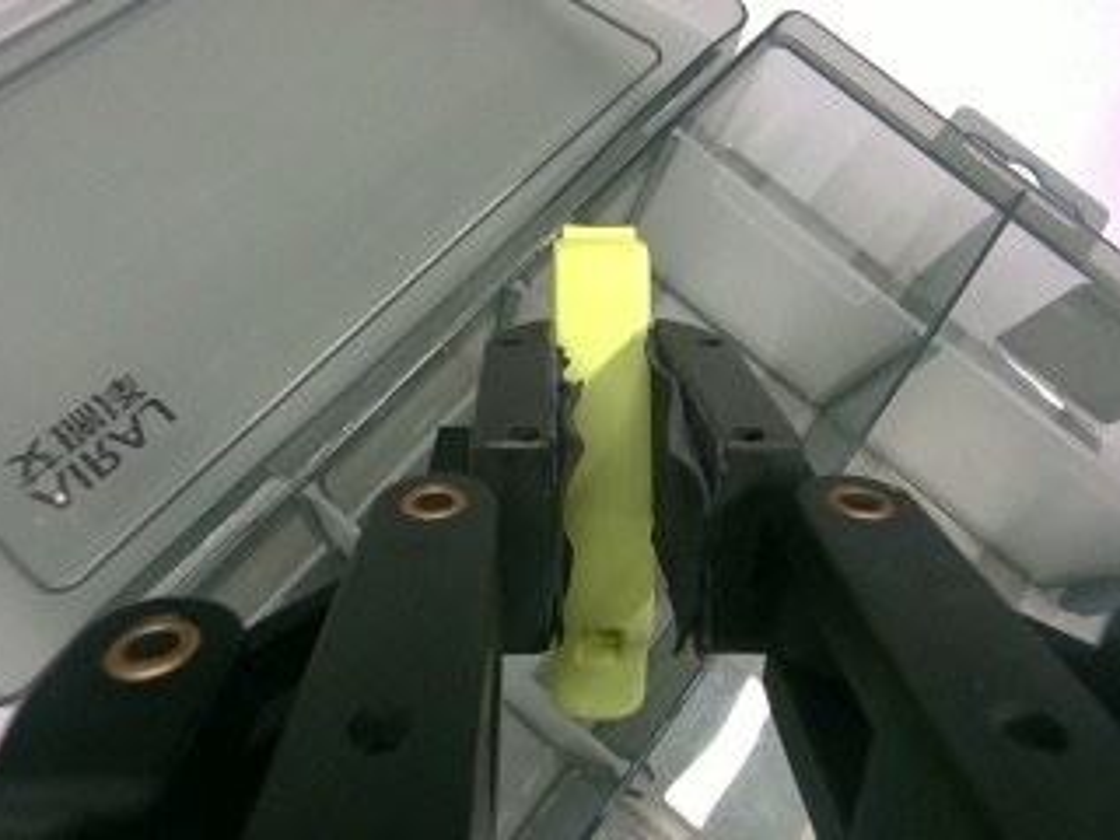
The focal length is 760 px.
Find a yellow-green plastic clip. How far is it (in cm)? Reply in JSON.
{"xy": [607, 460], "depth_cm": 9.6}
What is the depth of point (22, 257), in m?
0.154
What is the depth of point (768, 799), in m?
0.146
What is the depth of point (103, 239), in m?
0.159
